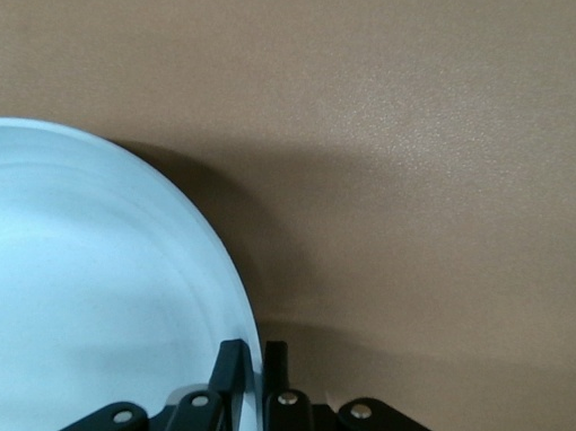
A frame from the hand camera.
How much distance separates the camera from pixel (548, 411)? In m, please.
Answer: Approx. 0.168 metres
So how far away from us is pixel (27, 364) in this picture? In m, please.
Answer: Approx. 0.176 metres
How far from pixel (548, 411) is pixel (85, 94)? In m, please.
Answer: Approx. 0.215 metres
